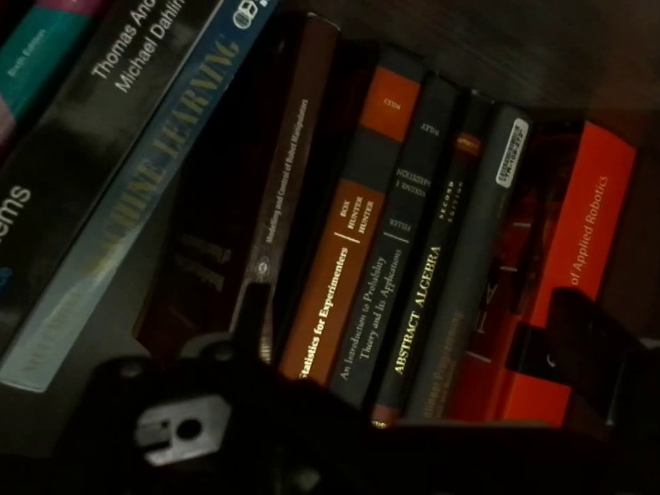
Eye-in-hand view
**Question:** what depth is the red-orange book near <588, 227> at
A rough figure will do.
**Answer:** around 32cm

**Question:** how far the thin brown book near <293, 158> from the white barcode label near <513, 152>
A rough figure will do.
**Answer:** around 14cm

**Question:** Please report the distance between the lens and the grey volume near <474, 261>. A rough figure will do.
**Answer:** around 32cm

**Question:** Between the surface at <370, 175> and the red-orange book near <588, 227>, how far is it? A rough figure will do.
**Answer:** around 15cm

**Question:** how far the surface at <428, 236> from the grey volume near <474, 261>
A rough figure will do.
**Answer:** around 4cm

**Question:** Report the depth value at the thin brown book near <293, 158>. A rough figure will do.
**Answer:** around 28cm

